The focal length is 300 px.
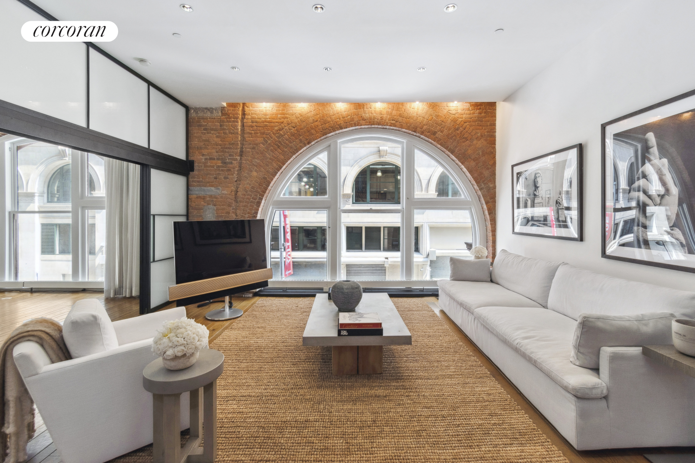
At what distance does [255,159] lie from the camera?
4758mm

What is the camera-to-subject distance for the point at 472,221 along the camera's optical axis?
16.4 ft

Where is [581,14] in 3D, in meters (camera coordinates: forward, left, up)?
(2.55, -1.96, 1.82)

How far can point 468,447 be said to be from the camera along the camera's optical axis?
166 cm

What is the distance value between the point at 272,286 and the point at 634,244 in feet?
14.4

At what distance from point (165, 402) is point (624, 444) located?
233cm

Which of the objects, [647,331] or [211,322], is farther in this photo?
[211,322]

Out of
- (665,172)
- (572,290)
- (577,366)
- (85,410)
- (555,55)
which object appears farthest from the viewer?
(555,55)

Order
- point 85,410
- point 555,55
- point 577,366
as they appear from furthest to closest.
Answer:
point 555,55 > point 577,366 > point 85,410

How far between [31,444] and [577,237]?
440cm

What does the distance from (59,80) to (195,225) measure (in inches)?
67.7

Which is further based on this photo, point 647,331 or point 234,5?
point 234,5

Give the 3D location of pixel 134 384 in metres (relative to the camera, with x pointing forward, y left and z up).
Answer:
(1.56, 1.09, -0.79)

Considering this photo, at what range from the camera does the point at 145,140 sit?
3.69 m

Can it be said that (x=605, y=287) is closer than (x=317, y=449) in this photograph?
No

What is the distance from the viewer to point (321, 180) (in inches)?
197

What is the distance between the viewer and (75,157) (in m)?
5.20

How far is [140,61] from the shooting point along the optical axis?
3316mm

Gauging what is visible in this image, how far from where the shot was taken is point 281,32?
2.80 m

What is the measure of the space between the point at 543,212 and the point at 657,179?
4.55 ft

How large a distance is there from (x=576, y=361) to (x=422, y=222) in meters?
3.44

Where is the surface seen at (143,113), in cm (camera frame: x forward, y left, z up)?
(367, 246, 143)

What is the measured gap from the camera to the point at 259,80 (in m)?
3.79
